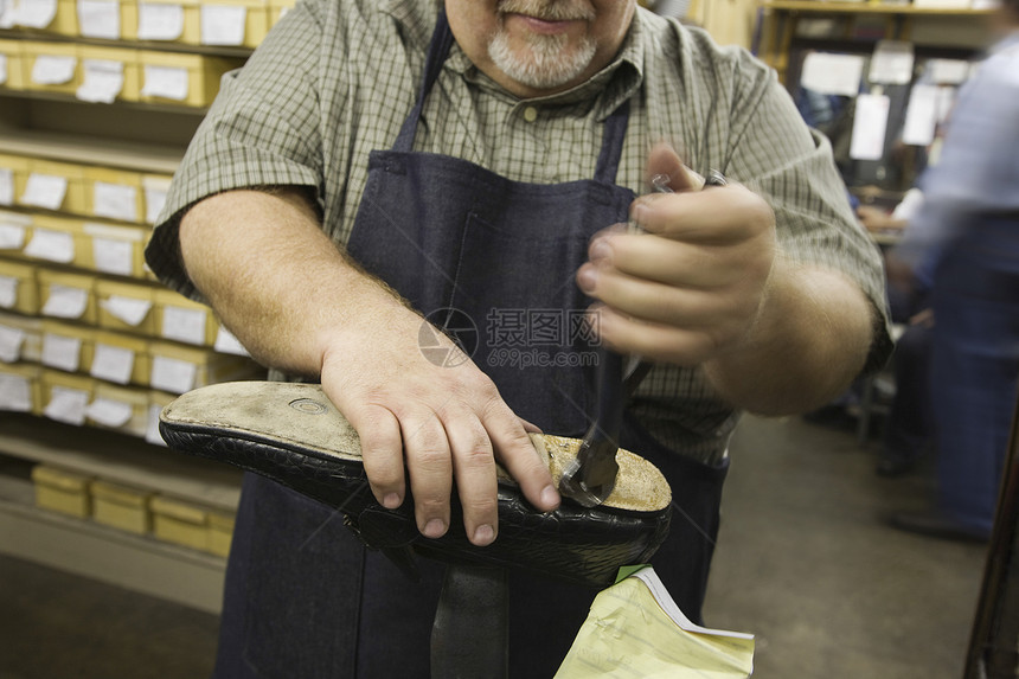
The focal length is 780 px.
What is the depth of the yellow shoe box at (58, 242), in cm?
210.7
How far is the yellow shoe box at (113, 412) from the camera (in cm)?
218.8
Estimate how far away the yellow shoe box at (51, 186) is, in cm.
206.6
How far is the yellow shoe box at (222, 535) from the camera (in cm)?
219.5
